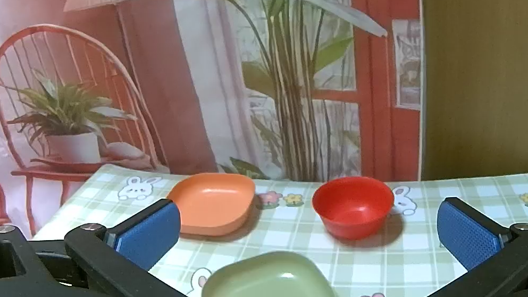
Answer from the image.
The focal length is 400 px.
Prompt: If the robot picked up the red bowl at pixel [352, 205], which horizontal direction would it need to carry it to reach the orange plate at pixel [216, 203]?
a) right b) left
Response: b)

Prompt: In screen terms, is the red bowl at pixel [352, 205] up or down from the green dish at pixel [281, 280]?
a) up b) down
Response: a)

Prompt: The orange plate at pixel [216, 203] needs to end up where the green dish at pixel [281, 280] is; how far left/right, up/down and forward/back should it go by the camera's axes?
a) 12.1 centimeters to the left / 6.0 centimeters down / 17.2 centimeters back b) 12.1 centimeters to the right / 6.0 centimeters up / 17.2 centimeters back c) 12.1 centimeters to the right / 6.0 centimeters down / 17.2 centimeters back d) 12.1 centimeters to the left / 6.0 centimeters up / 17.2 centimeters back
Response: c)

Prompt: Would the red bowl at pixel [352, 205] be too wide to fit between fingers spread 30 centimeters apart?
a) Yes b) No
Response: b)

